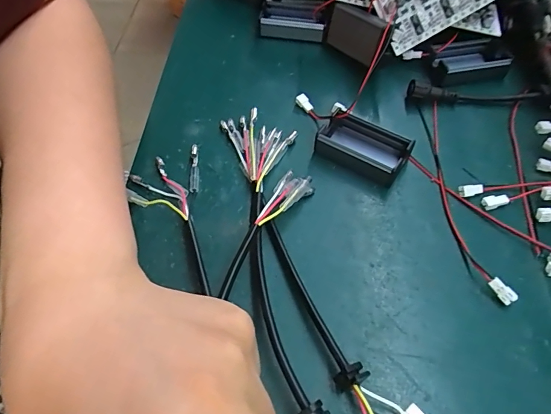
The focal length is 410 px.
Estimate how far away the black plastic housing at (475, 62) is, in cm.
30.0
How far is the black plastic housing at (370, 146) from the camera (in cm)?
25.1
